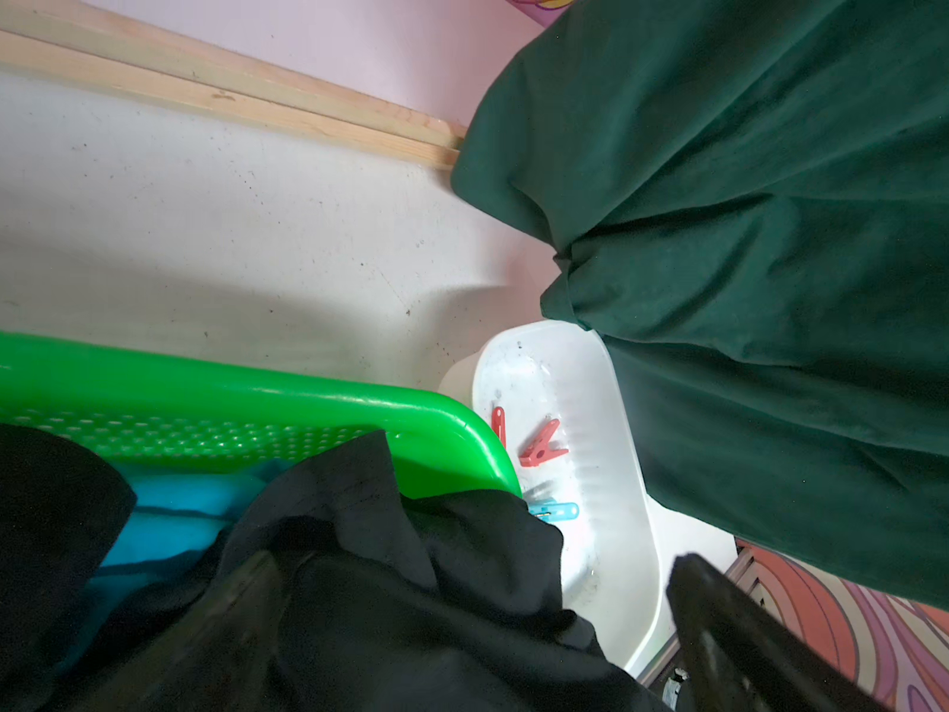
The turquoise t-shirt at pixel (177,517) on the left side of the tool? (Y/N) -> Y.
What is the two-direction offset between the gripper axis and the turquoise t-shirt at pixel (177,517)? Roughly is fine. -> It's 0.12 m to the left and 0.04 m down in the gripper's frame.
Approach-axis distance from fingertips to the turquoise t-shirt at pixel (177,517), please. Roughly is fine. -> 0.05 m or so.
